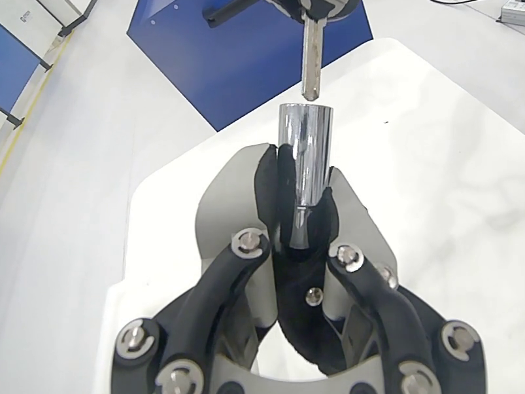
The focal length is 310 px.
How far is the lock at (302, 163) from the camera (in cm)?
10.7
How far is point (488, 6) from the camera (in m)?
1.420
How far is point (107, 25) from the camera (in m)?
4.258
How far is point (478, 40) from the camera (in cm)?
133.4
